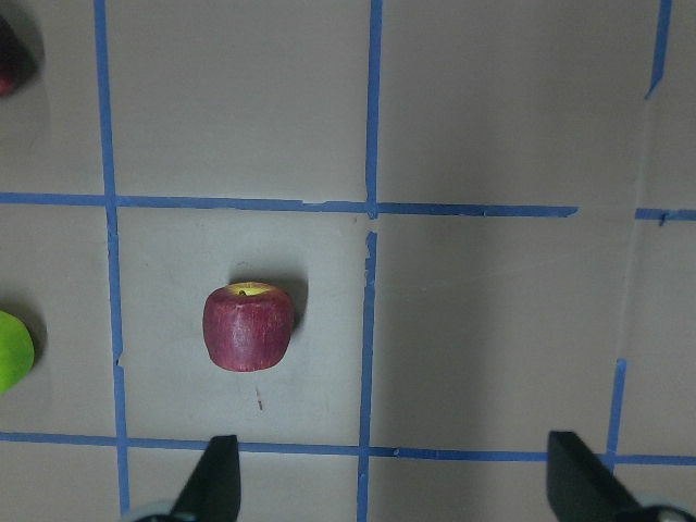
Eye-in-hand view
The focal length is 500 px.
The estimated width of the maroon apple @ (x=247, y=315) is 7.4 cm.
